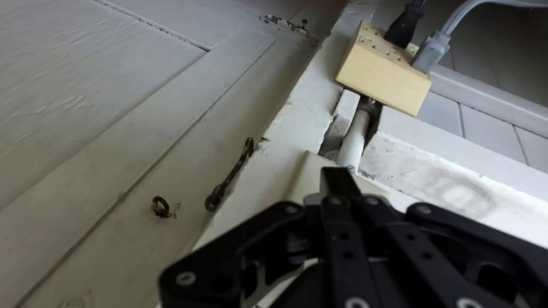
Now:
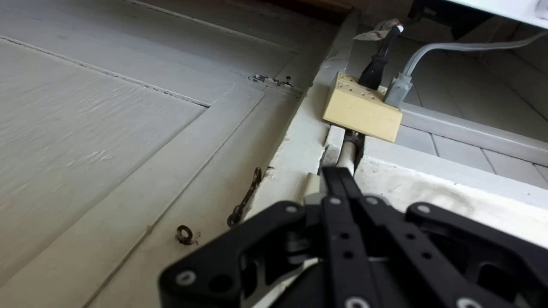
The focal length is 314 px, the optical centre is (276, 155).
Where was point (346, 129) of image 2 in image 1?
[362, 95]
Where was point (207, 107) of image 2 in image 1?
[207, 50]
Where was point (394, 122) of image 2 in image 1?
[420, 91]
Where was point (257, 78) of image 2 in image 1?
[270, 18]
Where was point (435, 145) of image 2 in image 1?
[461, 117]
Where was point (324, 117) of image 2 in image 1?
[338, 78]
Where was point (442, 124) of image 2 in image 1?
[474, 93]
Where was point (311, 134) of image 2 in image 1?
[320, 98]
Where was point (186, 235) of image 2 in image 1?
[162, 207]
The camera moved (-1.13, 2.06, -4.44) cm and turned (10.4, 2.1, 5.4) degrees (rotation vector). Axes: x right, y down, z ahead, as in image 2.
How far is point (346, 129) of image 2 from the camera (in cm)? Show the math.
Match in image 1: (362, 95)
Lens distortion: small
With the camera's turn undone = (362, 95) rotated by (-10.4, -2.1, -5.4) degrees = (345, 146)
Parallax in y = 146 - 129 = 17 px
Pixels from centre = 146 - 155 = -9 px
Depth = (focal length · move down - pixels from centre · move ahead) / parallax = (314 · 2.06 - (-9) · (-4.44)) / 17 = (646.84 - 39.96) / 17 = 606.88 / 17 = 35.7 cm
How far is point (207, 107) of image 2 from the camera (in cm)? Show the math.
Match in image 1: (207, 50)
Lens distortion: small
With the camera's turn undone = (207, 50) rotated by (-10.4, -2.1, -5.4) degrees = (191, 117)
Parallax in x = 191 - 207 = -16 px
Pixels from centre = 191 - 276 = -85 px
Depth = (focal length · move right - pixels from centre · move ahead) / parallax = (314 · (-1.13) - (-85) · (-4.44)) / (-16) = (-354.82 - 377.4) / (-16) = -732.22 / (-16) = 45.8 cm
